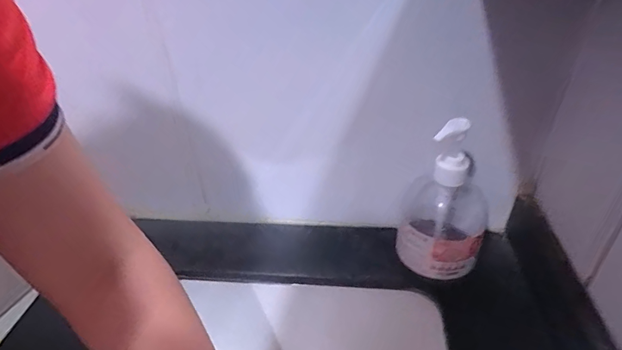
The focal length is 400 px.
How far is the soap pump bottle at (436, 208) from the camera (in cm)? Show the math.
Edge pixels: (468, 119), (419, 275)
Physical size: about 16.2 cm
Apparent size = sqrt((468 - 419)^2 + (275 - 119)^2) = 164 px
Depth = focal length * physical size / apparent size = 400 * 16.2 / 164 = 39.5 cm
